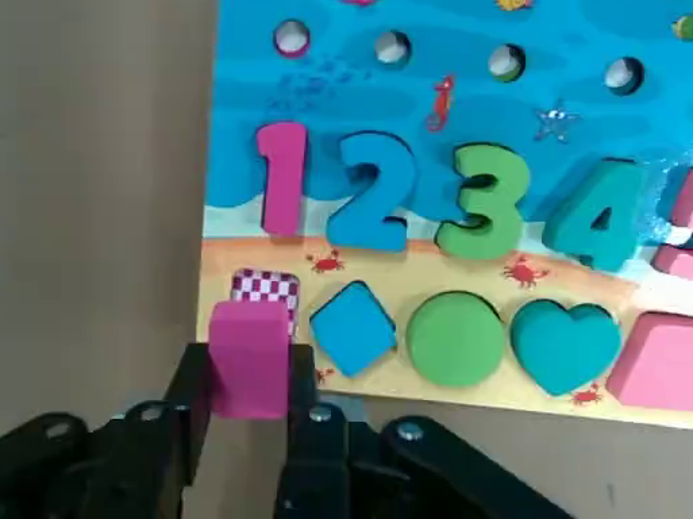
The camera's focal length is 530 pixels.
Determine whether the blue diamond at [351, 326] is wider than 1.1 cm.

yes

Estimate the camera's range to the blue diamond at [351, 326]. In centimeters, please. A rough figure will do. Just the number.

18

